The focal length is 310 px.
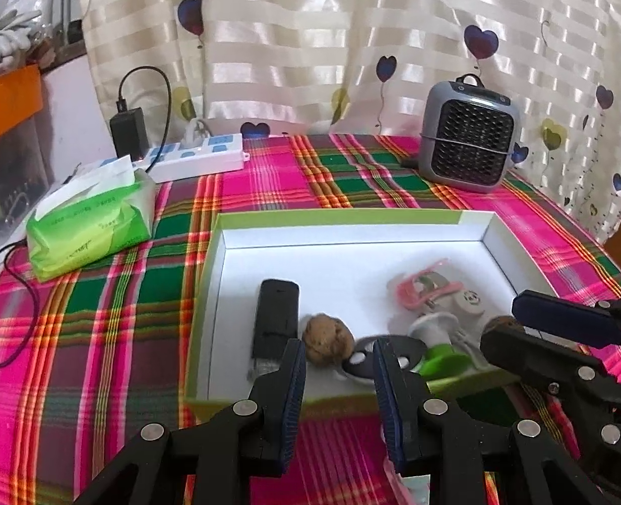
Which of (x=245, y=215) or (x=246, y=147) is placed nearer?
(x=245, y=215)

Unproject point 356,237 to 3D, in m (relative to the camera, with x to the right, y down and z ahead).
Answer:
(0.037, -0.012, 0.253)

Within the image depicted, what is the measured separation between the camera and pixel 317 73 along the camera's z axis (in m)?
0.41

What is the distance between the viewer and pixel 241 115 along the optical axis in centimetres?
43.2

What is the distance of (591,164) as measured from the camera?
1.890 feet

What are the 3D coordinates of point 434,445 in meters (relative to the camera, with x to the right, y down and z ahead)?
(0.030, 0.048, 0.062)

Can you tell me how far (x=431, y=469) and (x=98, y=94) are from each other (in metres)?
0.54

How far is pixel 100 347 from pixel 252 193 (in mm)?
216

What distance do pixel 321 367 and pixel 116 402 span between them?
13.2cm

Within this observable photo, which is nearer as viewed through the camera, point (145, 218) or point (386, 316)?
point (386, 316)

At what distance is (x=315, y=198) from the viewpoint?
322 mm

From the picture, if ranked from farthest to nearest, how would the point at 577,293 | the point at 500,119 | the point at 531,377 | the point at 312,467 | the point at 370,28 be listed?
the point at 370,28, the point at 500,119, the point at 577,293, the point at 312,467, the point at 531,377

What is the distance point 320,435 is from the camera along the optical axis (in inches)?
5.57

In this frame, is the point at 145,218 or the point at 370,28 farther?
the point at 370,28

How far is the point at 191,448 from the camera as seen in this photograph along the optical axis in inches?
2.54

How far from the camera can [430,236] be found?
0.26 m

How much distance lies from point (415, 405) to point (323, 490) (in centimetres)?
8.8

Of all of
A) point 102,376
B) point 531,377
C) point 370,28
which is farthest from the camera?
point 370,28

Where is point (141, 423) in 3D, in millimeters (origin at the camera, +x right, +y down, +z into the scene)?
(-99, 95, 139)

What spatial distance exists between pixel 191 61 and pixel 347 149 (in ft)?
0.88

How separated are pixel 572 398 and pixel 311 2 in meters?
0.49

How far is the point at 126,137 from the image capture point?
12.88 inches

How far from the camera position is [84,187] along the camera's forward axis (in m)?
0.23
